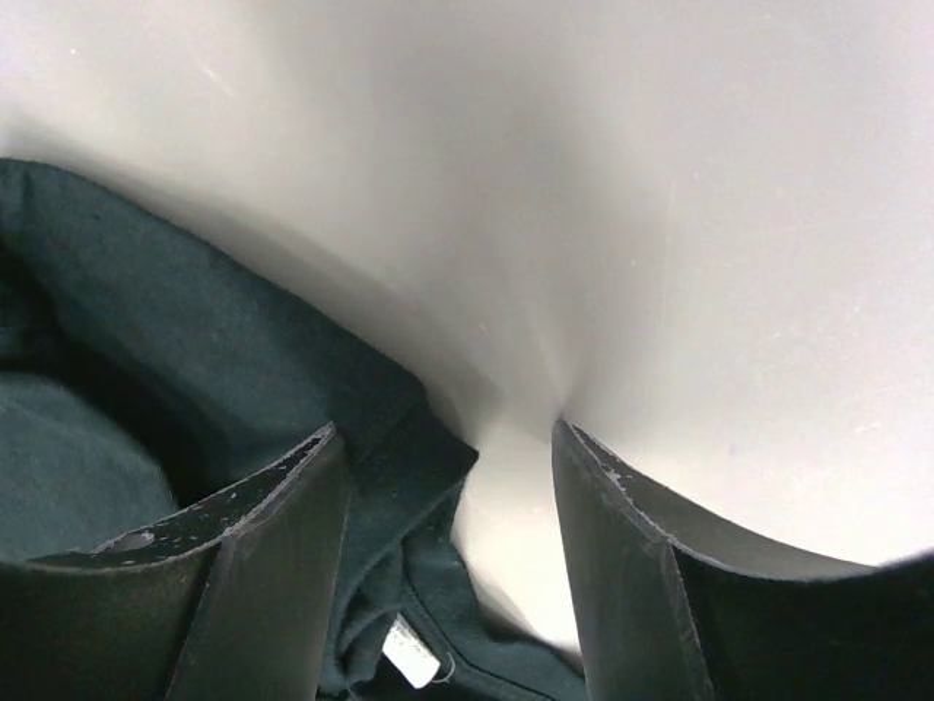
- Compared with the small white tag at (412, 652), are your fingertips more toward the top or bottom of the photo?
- The fingertips are closer to the top edge than the small white tag at (412, 652).
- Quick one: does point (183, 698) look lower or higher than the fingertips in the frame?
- Point (183, 698) is lower in the frame.
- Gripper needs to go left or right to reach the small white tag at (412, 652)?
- Going by the photo, left.
